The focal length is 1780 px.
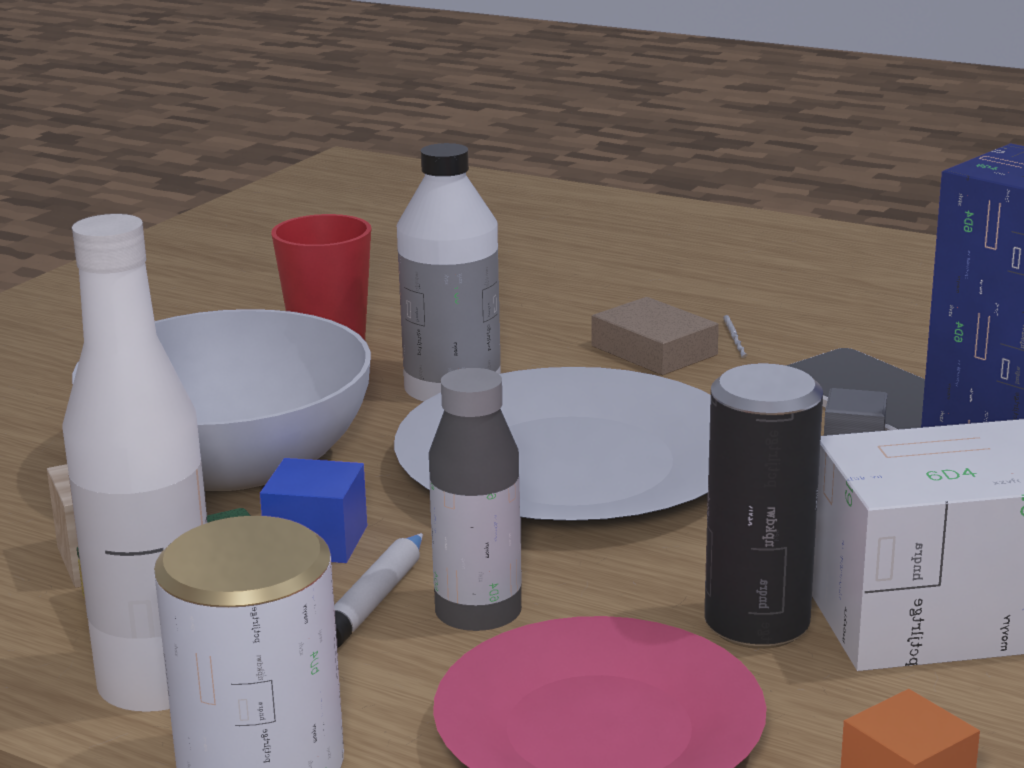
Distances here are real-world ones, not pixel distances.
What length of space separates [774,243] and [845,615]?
609 millimetres

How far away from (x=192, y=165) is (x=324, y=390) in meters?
3.530

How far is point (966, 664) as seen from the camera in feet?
2.831

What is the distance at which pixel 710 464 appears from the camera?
85.9 centimetres

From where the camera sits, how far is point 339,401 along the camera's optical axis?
1.015m

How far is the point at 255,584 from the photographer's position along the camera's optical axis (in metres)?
0.727

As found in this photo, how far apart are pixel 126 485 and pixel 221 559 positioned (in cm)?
7.3

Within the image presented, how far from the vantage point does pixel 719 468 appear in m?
0.850

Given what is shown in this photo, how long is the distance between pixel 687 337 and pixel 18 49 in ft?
16.427

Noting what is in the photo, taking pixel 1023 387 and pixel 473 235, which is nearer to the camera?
pixel 1023 387

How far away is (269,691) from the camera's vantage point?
739 millimetres

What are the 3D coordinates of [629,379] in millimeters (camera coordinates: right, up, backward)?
(76, 3, -1145)

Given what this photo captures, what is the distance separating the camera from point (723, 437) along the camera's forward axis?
841 millimetres

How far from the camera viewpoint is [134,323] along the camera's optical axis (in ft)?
2.558

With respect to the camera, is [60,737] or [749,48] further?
[749,48]

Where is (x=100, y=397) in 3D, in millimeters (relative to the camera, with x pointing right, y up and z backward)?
(-181, -6, -783)

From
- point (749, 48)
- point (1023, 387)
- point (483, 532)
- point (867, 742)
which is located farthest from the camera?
point (749, 48)

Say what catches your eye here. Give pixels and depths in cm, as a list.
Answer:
- bottle (475,505): 87.1 cm
